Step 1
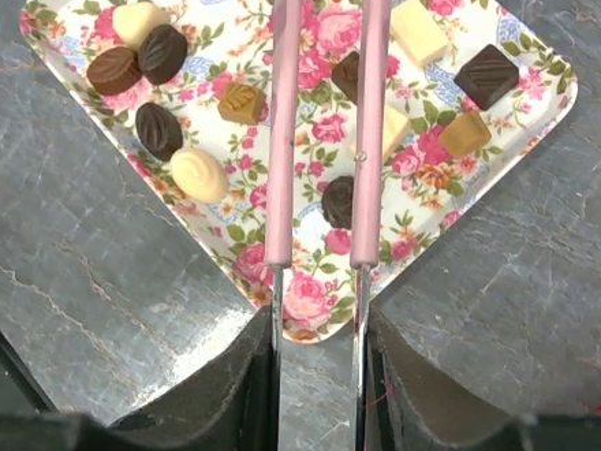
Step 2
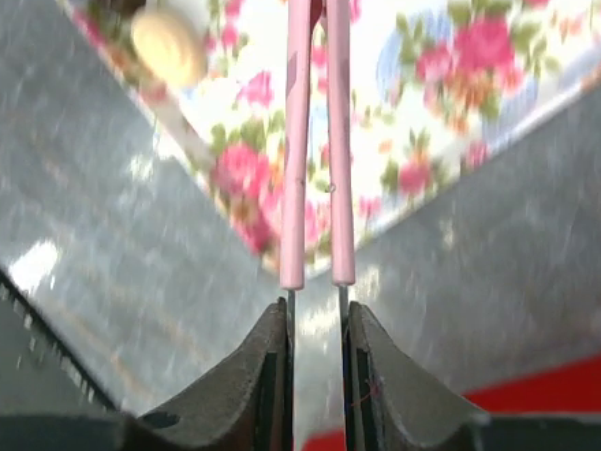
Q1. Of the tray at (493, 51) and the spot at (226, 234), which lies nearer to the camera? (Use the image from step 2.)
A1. The closer one is the tray at (493, 51).

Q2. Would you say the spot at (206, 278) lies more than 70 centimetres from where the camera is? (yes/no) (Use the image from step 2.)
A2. No.

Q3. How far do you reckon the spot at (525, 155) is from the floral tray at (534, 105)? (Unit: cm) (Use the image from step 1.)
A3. Best guess: 2.8 centimetres.

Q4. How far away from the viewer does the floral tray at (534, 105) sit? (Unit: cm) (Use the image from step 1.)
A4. 29.2 centimetres from the camera.

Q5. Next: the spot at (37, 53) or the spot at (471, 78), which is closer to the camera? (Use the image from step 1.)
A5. I'd say the spot at (471, 78).

